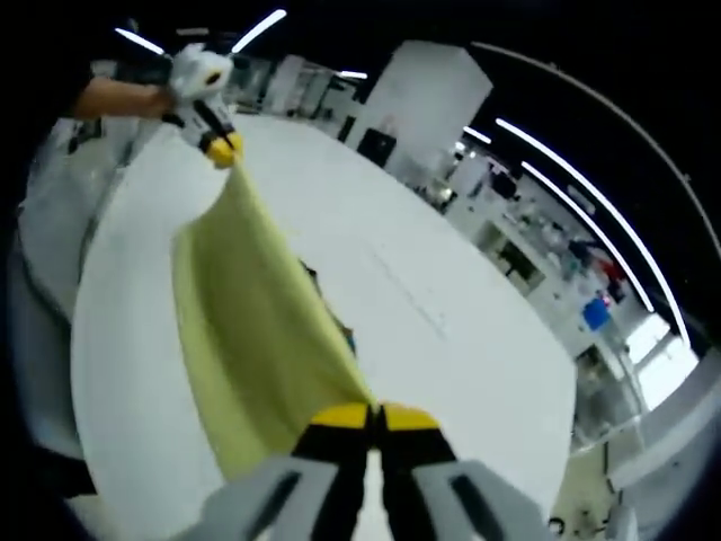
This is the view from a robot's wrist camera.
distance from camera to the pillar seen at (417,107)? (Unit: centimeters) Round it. 214
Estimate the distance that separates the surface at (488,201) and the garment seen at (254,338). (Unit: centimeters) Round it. 240
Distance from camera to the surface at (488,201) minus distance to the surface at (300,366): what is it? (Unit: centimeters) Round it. 186
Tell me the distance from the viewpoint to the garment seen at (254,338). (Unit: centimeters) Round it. 18
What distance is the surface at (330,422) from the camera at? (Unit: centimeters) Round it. 9
